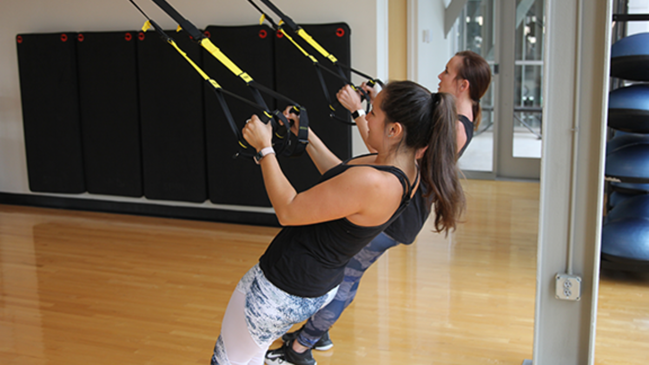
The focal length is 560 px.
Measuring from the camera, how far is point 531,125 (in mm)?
6797

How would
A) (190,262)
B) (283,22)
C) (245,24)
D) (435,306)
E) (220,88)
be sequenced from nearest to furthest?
(220,88), (283,22), (435,306), (190,262), (245,24)

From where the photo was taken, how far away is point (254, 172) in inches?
194

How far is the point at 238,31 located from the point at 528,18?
3.72m

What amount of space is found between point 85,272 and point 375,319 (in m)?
2.13

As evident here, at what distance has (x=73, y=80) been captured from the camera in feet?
17.8

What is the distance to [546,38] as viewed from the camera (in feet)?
7.43

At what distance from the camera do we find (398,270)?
155 inches

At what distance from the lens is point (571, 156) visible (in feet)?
7.58

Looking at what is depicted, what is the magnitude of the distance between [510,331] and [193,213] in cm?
328

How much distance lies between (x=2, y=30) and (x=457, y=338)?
5484mm

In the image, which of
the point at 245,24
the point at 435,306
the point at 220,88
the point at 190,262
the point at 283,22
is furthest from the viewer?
the point at 245,24

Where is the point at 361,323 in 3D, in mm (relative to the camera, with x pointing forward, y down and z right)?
(3088, 781, 205)

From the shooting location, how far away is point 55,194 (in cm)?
586

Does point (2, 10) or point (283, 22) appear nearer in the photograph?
point (283, 22)

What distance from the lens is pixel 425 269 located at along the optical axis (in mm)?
3939

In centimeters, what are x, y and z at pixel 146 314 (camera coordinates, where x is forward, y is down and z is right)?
(321, 76, -103)

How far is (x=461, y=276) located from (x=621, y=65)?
1.69 m

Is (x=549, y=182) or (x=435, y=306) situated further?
(x=435, y=306)

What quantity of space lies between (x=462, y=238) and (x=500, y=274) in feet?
2.76

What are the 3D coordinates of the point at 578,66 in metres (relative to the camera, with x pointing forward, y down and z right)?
(2.24, -0.46, 1.02)

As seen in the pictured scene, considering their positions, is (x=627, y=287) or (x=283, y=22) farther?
(x=627, y=287)

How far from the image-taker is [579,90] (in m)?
2.26
